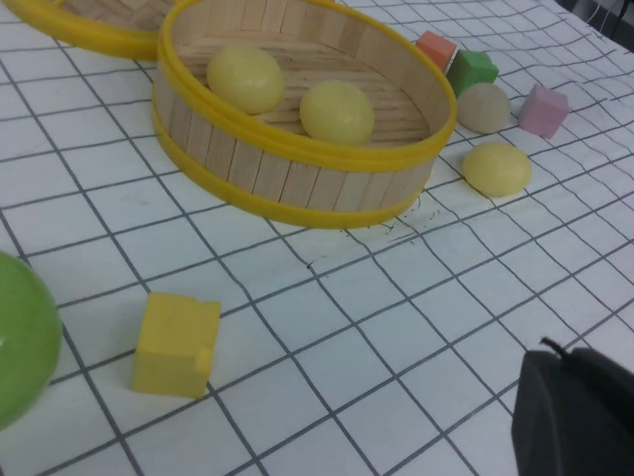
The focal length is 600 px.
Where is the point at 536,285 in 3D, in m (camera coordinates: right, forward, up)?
(0.161, 0.435, -0.035)

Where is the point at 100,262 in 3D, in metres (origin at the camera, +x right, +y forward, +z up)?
(-0.122, 0.338, -0.014)

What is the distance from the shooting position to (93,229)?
354 mm

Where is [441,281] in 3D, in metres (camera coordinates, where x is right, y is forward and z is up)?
(0.086, 0.408, -0.030)

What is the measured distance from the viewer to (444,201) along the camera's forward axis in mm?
479

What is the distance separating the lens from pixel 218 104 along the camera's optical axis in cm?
36.7

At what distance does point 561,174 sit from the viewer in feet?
1.851

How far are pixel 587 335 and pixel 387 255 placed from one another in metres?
0.149

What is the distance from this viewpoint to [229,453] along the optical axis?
10.95 inches

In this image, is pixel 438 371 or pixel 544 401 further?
pixel 438 371

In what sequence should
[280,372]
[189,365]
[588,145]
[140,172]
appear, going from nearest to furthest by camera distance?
[189,365] → [280,372] → [140,172] → [588,145]

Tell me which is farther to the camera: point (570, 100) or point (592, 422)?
point (570, 100)

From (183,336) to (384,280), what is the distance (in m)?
0.157

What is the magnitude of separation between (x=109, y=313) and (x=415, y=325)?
17.9 centimetres

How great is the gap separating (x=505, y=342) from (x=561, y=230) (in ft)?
0.517

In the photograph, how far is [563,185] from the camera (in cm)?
55.0

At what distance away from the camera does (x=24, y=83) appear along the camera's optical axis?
431 millimetres

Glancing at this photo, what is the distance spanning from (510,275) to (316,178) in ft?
0.552

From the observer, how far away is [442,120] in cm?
45.5

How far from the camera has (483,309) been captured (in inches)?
15.69

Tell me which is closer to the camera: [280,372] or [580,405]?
[580,405]

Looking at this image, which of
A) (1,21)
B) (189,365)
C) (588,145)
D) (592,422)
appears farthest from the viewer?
(588,145)

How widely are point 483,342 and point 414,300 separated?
0.050 meters
